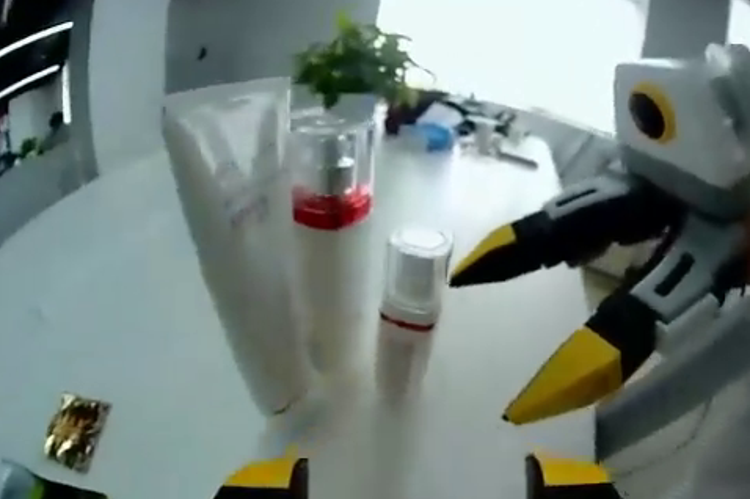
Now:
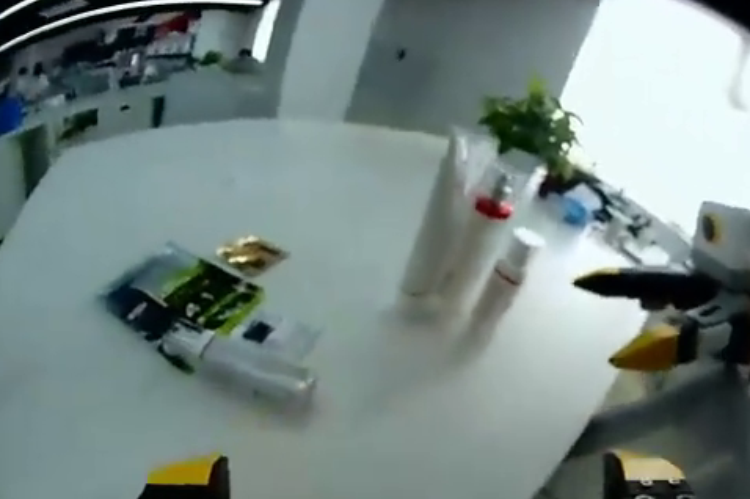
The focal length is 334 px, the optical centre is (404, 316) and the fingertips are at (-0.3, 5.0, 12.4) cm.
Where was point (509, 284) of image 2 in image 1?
[418, 333]
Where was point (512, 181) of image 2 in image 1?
[349, 142]
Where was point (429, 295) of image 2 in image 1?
[304, 392]
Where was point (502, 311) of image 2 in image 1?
[423, 367]
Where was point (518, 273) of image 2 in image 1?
[428, 313]
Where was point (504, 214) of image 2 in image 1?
[359, 207]
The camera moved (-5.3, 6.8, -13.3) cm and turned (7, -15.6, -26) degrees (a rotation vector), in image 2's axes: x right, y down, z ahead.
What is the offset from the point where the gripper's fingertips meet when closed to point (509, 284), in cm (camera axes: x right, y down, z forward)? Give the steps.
In image 1: (418, 333)
Lens distortion: small
Corrected for the turn = (418, 333) rotated by (-7, 15.6, 26) degrees = (491, 401)
Parallax in y = 401 − 284 = 117 px
Pixels from centre = 401 − 316 = 85 px
Depth = (focal length × move down − pixels from centre × move ahead) / parallax = (334 × 6.8 − 85 × (-13.3)) / 117 = (2271.2 − (-1130.5)) / 117 = 3401.7 / 117 = 29.1 cm
Right of the camera ≈ 9.5 cm
Down from the camera ≈ -2.9 cm
Offset = (right, down, depth) − fingertips = (9.5, -2.9, 29.1) − (-0.3, 5.0, 12.4) = (9.8, -7.9, 16.7) cm
Between the fingers? no
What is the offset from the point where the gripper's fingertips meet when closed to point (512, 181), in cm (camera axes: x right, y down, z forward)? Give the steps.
In image 1: (349, 142)
Lens distortion: too large to triangulate
Depth by eye ≈ 27.6 cm
Right of the camera ≈ 9.8 cm
Down from the camera ≈ -12.4 cm
Offset = (right, down, depth) − fingertips = (9.8, -12.4, 27.6) − (-0.3, 5.0, 12.4) = (10.1, -17.4, 15.2) cm
Between the fingers? no
